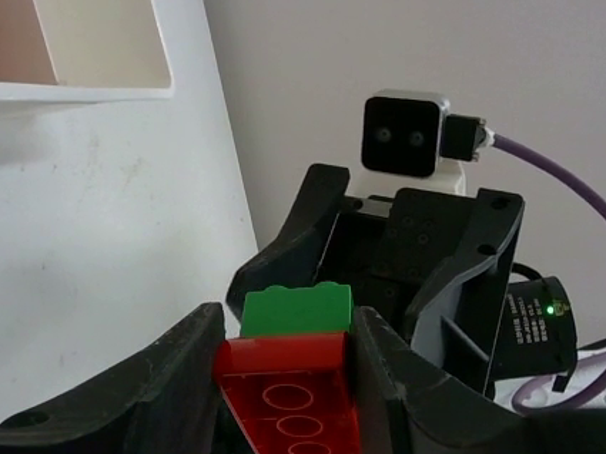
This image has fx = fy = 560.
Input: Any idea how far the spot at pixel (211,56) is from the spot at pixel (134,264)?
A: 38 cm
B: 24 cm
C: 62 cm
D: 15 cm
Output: A: 38 cm
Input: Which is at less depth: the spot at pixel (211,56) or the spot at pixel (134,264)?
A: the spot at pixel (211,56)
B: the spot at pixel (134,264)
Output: B: the spot at pixel (134,264)
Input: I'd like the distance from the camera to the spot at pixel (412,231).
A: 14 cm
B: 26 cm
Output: B: 26 cm
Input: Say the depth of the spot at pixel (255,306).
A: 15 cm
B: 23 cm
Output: A: 15 cm
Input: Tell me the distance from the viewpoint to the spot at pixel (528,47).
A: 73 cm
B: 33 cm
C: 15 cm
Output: A: 73 cm
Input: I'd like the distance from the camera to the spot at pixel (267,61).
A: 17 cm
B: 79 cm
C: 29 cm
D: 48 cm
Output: B: 79 cm
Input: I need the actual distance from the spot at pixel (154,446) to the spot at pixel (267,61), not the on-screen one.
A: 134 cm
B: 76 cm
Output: B: 76 cm
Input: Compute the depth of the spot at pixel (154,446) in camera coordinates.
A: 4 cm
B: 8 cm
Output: B: 8 cm
